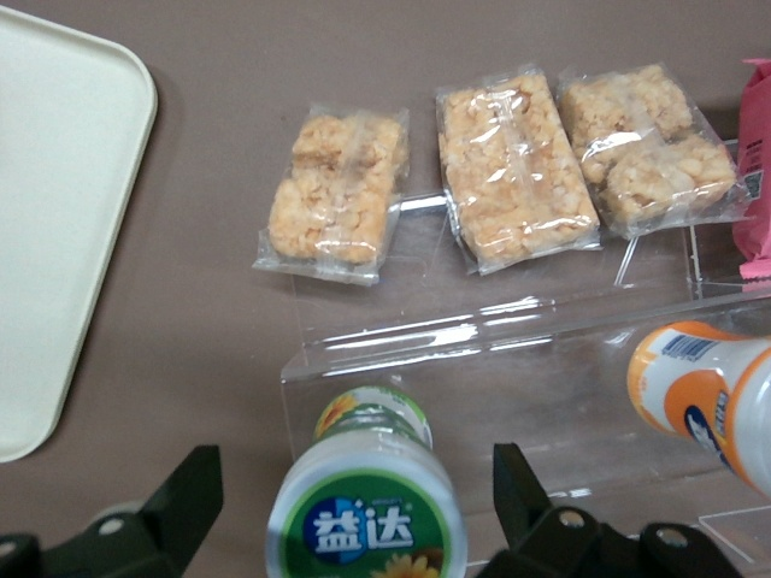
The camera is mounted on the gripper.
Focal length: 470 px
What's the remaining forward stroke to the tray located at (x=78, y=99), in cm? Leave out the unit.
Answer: 15.4
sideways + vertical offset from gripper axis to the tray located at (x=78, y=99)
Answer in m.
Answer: left: 0.188, up: 0.155
